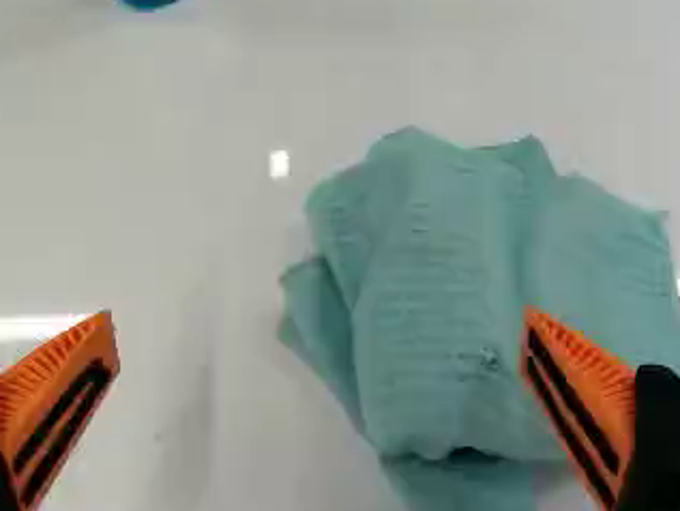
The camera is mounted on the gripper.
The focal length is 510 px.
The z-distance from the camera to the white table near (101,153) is 12.9in.
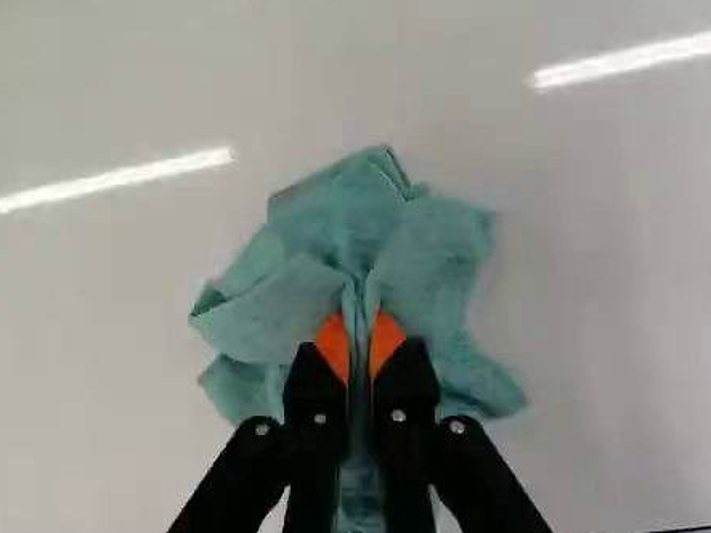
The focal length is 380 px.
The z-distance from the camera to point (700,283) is 7.3in.
